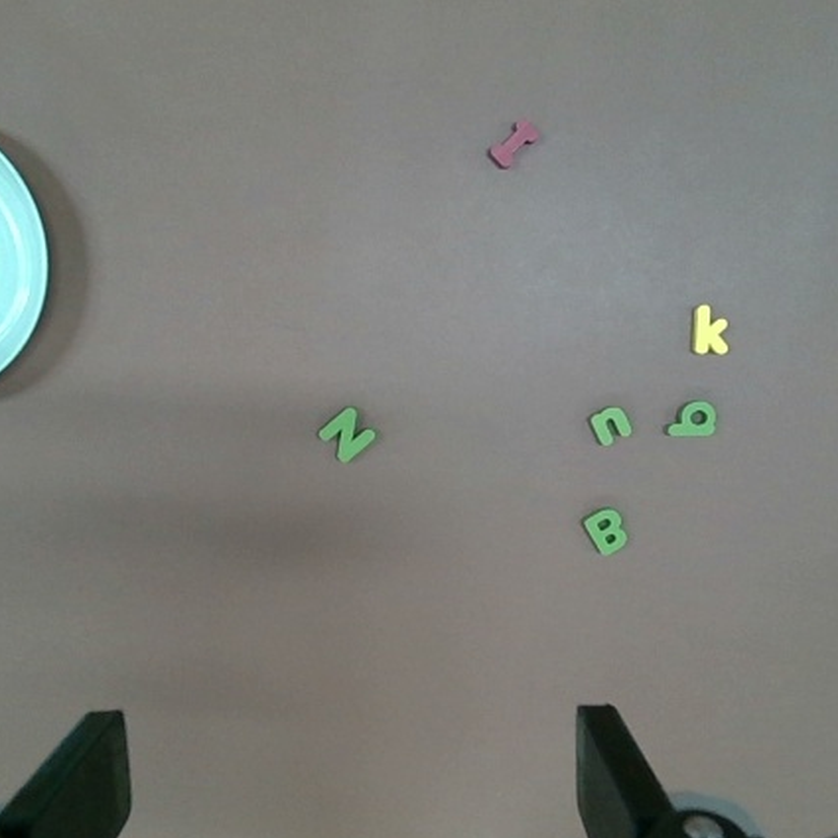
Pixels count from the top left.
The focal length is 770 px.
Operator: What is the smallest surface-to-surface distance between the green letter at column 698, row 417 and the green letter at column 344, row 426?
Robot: Approx. 206 millimetres
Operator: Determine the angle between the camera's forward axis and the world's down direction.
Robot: Approx. 7 deg
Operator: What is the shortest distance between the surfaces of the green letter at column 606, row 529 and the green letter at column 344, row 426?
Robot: Approx. 162 millimetres
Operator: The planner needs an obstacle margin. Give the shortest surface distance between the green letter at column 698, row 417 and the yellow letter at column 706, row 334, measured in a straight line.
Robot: Approx. 33 millimetres
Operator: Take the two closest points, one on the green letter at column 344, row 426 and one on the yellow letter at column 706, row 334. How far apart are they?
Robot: Approx. 229 millimetres
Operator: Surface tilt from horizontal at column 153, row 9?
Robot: Approx. 0 deg
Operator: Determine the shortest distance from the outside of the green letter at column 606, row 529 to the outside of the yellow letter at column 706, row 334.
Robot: Approx. 124 millimetres
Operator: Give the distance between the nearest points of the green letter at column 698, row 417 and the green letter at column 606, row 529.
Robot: Approx. 66 millimetres
